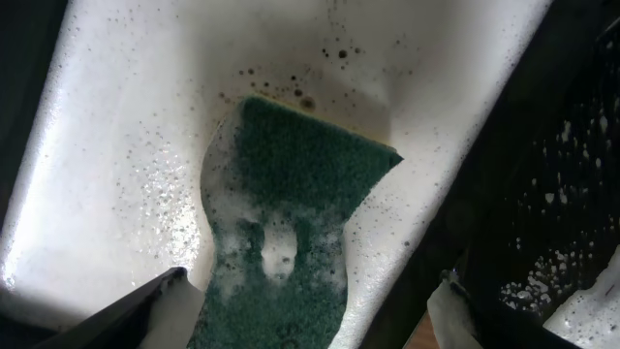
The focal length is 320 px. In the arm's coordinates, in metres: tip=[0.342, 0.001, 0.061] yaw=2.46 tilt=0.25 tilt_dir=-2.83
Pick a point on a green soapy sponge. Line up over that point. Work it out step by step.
Green soapy sponge: pixel (290, 194)
Going straight down, the gripper lands at: (297, 233)
Offset right in the picture: about -0.002 m
Offset up in the picture: about 0.017 m
Picture right, in the arm's axes = (cos(yaw), sin(yaw)) = (cos(2.46), sin(2.46)) = (-0.777, 0.630)
Picture up, in the arm's axes = (-sin(yaw), cos(yaw)) = (-0.630, -0.777)
Move = offset right * picture right + offset up * picture up = -0.002 * (-0.777, 0.630) + 0.017 * (-0.630, -0.777) = (-0.009, -0.014) m
Target = tip + move = (0.342, 0.001) + (-0.009, -0.014) = (0.333, -0.013) m
Distance to move = sqrt((-0.009)^2 + (-0.014)^2) = 0.017 m
Lined up already (within 0.02 m)? 0.017 < 0.02, so yes
